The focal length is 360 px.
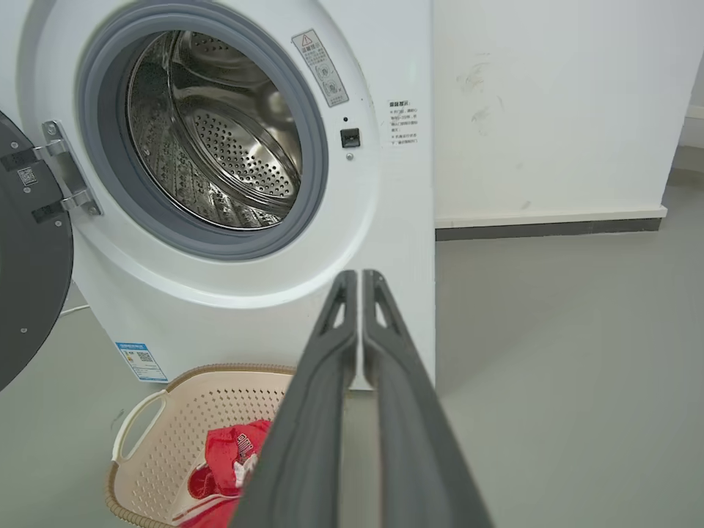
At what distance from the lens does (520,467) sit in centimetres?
55.4

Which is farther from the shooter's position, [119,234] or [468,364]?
[468,364]

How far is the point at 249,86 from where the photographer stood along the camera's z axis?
0.78m

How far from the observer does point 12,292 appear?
46.2cm

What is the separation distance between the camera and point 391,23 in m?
0.35

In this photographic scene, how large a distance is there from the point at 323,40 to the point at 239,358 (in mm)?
533

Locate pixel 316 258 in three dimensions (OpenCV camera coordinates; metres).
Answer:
(-0.054, -0.009, 0.541)

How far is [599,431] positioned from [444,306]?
0.39 m

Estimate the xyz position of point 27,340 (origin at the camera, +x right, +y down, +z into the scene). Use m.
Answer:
(-0.450, 0.106, 0.490)

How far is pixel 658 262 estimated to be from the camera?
910 millimetres

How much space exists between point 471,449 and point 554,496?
129mm

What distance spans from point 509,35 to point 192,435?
1062 millimetres

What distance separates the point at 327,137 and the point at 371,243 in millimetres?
147

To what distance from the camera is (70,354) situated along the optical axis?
36.22 inches

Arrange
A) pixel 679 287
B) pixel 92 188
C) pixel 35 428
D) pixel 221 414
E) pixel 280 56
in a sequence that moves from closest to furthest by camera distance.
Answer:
pixel 280 56 < pixel 92 188 < pixel 221 414 < pixel 35 428 < pixel 679 287

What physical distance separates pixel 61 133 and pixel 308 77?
361 mm

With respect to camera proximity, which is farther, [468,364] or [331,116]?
[468,364]

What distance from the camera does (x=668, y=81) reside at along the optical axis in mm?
829

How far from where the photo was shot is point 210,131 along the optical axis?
31.72 inches

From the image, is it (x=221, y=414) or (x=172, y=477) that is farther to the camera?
(x=221, y=414)

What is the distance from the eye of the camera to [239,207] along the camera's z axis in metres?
0.81

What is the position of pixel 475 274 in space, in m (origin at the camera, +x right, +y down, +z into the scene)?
(0.331, 0.028, 0.975)

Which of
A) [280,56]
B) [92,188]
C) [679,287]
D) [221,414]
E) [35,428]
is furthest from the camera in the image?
[679,287]
